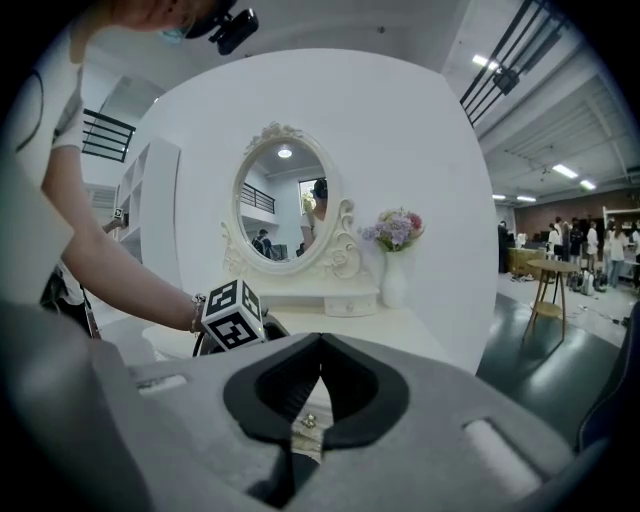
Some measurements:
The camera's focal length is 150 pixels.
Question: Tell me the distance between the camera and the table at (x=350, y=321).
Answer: About 454 mm

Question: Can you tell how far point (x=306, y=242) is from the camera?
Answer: About 651 mm

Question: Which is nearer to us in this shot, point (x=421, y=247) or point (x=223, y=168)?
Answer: Point (x=421, y=247)

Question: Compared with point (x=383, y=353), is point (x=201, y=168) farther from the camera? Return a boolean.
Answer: True

